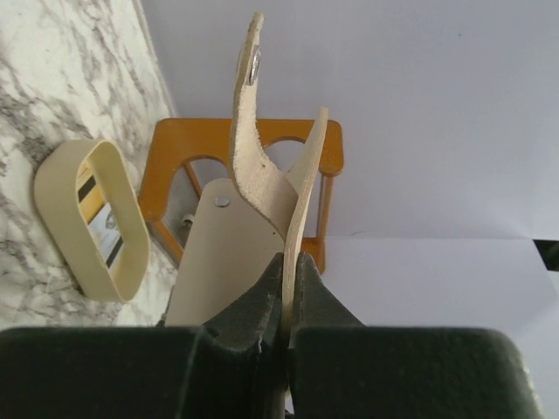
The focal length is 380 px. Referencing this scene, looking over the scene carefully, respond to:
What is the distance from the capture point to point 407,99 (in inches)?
27.48

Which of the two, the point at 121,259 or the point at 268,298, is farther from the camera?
the point at 121,259

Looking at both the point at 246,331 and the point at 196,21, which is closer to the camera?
the point at 246,331

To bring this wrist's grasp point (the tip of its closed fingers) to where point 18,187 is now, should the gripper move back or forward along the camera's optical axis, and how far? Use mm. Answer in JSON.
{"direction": "forward", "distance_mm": 194}

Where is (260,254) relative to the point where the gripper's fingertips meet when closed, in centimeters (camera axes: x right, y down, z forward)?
(-1.4, 0.0, 2.2)

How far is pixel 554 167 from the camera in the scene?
80.6cm

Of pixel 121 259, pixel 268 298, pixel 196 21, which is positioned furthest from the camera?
pixel 196 21

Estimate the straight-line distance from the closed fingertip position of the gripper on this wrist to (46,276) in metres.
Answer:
0.326

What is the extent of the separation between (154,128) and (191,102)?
5.12 inches

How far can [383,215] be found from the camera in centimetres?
99.3

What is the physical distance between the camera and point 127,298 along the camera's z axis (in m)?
0.459

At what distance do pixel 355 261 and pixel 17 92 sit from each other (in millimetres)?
869

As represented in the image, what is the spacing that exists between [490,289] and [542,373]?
22.8cm

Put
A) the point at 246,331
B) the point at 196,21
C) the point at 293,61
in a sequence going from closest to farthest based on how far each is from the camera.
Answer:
the point at 246,331 → the point at 196,21 → the point at 293,61

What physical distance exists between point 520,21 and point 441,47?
12.1cm

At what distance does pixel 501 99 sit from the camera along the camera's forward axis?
677mm

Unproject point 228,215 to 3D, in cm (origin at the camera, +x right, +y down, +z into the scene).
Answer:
(-2.5, 0.3, 19.0)

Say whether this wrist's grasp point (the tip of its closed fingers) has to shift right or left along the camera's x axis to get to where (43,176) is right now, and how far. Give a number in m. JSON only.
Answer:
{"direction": "left", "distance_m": 0.215}

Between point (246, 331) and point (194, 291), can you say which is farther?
point (194, 291)

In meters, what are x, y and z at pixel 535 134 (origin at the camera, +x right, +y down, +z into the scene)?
(0.530, -0.155, 0.735)

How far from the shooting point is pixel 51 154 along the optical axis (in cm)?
37.1

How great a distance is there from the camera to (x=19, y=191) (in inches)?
13.56

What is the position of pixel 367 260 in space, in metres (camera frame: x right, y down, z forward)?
(0.249, 0.144, 1.050)

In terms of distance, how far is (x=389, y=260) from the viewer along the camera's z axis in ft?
3.432

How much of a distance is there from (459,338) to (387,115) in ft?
2.472

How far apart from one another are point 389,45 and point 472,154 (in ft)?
1.097

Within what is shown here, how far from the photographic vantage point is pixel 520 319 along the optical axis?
3.028 feet
